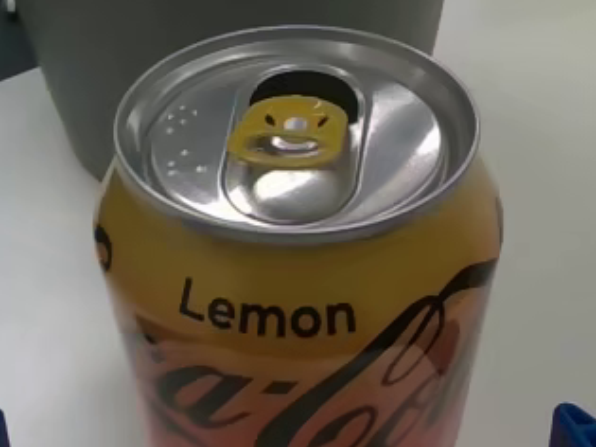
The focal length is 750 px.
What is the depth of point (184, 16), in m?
0.22
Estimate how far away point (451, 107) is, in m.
0.11
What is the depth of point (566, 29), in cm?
38.5
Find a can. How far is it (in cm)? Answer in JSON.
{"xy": [298, 281], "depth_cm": 9.5}
